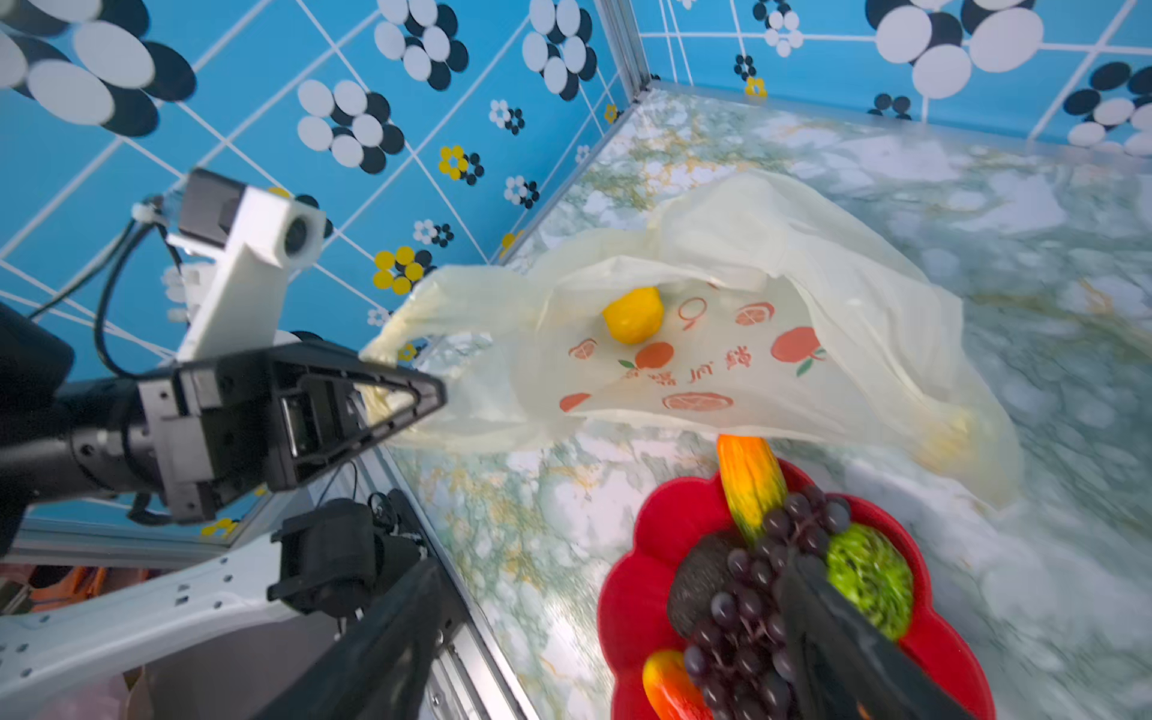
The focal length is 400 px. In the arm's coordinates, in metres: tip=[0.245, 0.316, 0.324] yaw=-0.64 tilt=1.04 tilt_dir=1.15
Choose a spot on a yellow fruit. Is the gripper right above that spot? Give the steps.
Yellow fruit: pixel (633, 316)
Going straight down, the gripper lands at: (718, 595)
Error right in the image ≈ -0.059 m
Error up in the image ≈ 0.257 m
Image right, in the arm's axes = (cos(yaw), sin(yaw)) = (cos(-0.64), sin(-0.64)) = (0.802, -0.597)
Image up, in the arm's axes = (-sin(yaw), cos(yaw)) = (0.597, 0.802)
Move = error right × image right + error up × image up = -0.059 × (0.802, -0.597) + 0.257 × (0.597, 0.802) = (0.106, 0.241) m
Goal = tip + move = (0.245, 0.316) + (0.106, 0.241) = (0.351, 0.557) m
Distance to move = √(0.106² + 0.241²) = 0.263 m
Lined up (within 0.02 m)? 0.263 ≥ 0.02, so no
